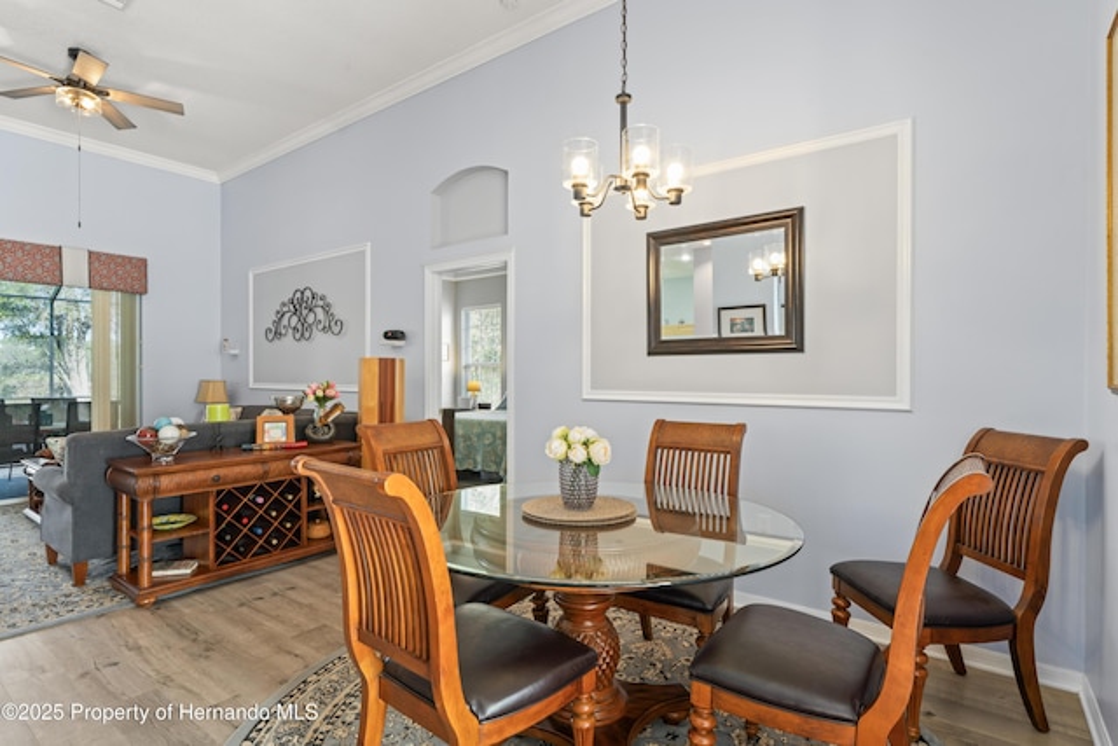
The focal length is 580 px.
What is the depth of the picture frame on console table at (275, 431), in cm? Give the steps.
Endpoints: (255, 429), (294, 429)
Actual size ≈ 25.9 cm
Apparent size = 294 - 255 = 39 px
Distance = focal length × actual size / apparent size = 580 × 25.9 / 39 = 385.2 cm
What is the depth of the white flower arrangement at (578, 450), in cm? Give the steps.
Endpoints: (549, 437), (611, 459)
Actual size ≈ 22.3 cm
Apparent size = √((611 - 549)² + (459 - 437)²) = 66 px
Distance = focal length × actual size / apparent size = 580 × 22.3 / 66 = 196.0 cm
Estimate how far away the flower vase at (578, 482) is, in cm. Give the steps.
Endpoints: (578, 463), (578, 511)
Actual size ≈ 16.5 cm
Apparent size = 511 - 463 = 48 px
Distance = focal length × actual size / apparent size = 580 × 16.5 / 48 = 199.4 cm
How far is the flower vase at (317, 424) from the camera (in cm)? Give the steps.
Endpoints: (319, 408), (319, 443)
Actual size ≈ 24.1 cm
Apparent size = 443 - 408 = 35 px
Distance = focal length × actual size / apparent size = 580 × 24.1 / 35 = 399.4 cm
